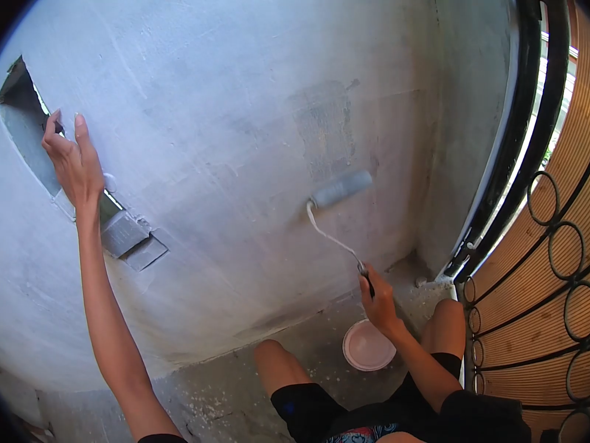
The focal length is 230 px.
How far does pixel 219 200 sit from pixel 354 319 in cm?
70.4

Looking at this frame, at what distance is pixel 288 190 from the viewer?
0.39m

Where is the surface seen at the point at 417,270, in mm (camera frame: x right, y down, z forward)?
(479, 190, 788)

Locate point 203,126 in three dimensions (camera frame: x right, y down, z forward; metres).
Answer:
(-0.119, -0.122, 0.258)

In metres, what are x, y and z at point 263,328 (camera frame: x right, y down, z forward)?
(-0.118, 0.389, 0.766)

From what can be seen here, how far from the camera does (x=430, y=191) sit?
542 mm

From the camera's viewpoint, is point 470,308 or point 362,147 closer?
point 362,147

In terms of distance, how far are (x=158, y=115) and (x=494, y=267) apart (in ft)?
2.57

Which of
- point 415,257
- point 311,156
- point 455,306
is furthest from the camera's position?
point 415,257

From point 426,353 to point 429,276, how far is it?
17.75 inches

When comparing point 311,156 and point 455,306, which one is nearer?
point 311,156

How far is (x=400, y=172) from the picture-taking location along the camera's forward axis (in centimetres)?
46.0

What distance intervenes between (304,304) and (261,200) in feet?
1.62

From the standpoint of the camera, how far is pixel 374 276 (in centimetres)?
43.3

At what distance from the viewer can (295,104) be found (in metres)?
0.29

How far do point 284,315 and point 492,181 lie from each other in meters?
0.76

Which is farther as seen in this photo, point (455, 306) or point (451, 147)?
point (455, 306)

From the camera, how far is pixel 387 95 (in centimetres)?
31.6

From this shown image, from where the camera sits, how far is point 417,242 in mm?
747

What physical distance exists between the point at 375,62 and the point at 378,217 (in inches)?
14.69

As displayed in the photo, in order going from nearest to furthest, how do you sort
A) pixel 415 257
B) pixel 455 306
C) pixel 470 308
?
pixel 455 306, pixel 470 308, pixel 415 257

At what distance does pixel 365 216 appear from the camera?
526 millimetres

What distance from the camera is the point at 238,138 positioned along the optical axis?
0.962ft
